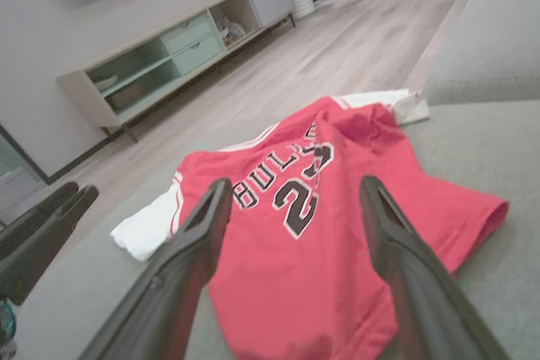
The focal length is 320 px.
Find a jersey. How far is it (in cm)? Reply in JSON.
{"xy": [300, 295], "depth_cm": 22.1}
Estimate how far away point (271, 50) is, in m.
2.593
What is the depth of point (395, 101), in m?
0.405
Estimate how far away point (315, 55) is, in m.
2.086
